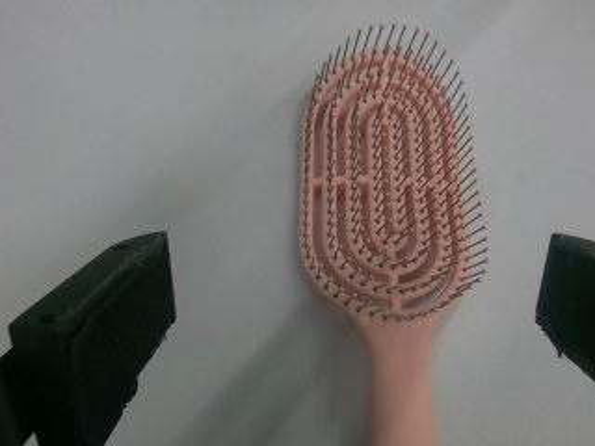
Query: Answer this for the image: the spot at (114, 93) closer to the camera than the brush @ (387, 214)?
[A] No
[B] Yes
Result: [A]
Query: i need the depth for the spot at (222, 118)
[A] 30.9cm
[B] 19.1cm
[C] 11.9cm
[D] 49.8cm
Result: [B]
Query: How far from the camera would you say the spot at (34, 97) is?
[A] 19.4cm
[B] 13.0cm
Result: [A]
Query: In this image, is the spot at (330, 26) over 30cm away from the camera?
[A] Yes
[B] No
Result: [B]
Query: What's the distance to the spot at (60, 114) from the camera position?
[A] 38.2cm
[B] 4.8cm
[C] 9.6cm
[D] 19.1cm
Result: [D]
Query: Give me the range from the camera to the spot at (588, 25).
[A] 6.4cm
[B] 14.3cm
[C] 21.3cm
[D] 9.6cm
Result: [C]
